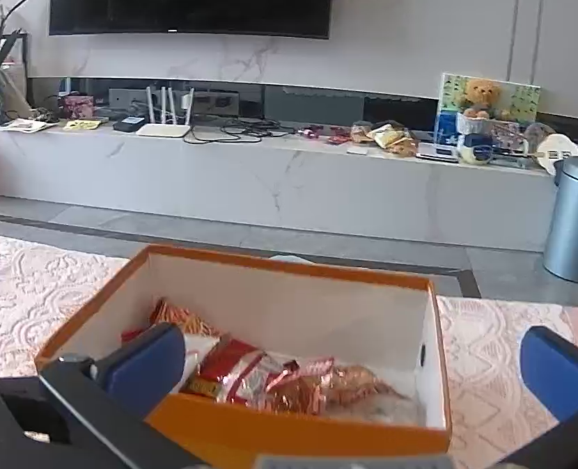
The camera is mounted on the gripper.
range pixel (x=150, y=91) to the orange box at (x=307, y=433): 1.93 metres.
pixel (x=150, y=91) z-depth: 2.01 metres.
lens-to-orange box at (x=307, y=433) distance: 0.31 metres.
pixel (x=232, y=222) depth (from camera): 1.92 metres.
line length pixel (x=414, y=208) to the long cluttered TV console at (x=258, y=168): 0.56 metres.
